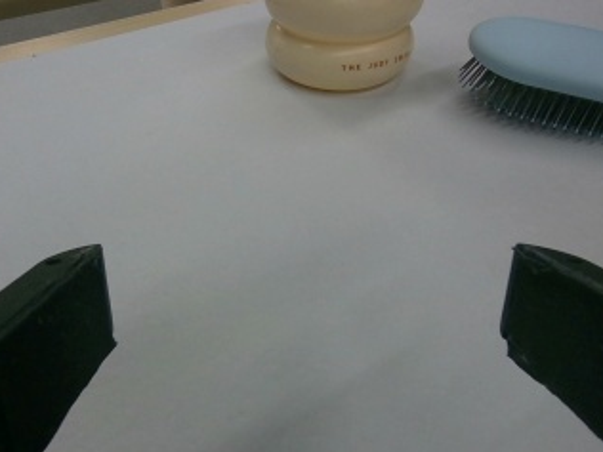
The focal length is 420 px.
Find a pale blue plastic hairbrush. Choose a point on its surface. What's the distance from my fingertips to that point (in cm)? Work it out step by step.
Where the fingertips would meet: at (308, 256), depth ≈ 11.4 cm
Pale blue plastic hairbrush: at (577, 81), depth ≈ 22.6 cm
Forward = object depth − fingertip depth = 22.6 − 11.4 = 11.2 cm
Right of the fingertips ≈ 15.8 cm
Down from the fingertips ≈ -8.9 cm
Distance = √(forward² + right² + down²) = √(11.2² + 15.8² + (-8.9)²) = 21.3 cm
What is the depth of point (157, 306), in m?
0.171
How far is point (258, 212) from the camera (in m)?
0.208
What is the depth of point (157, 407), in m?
0.143
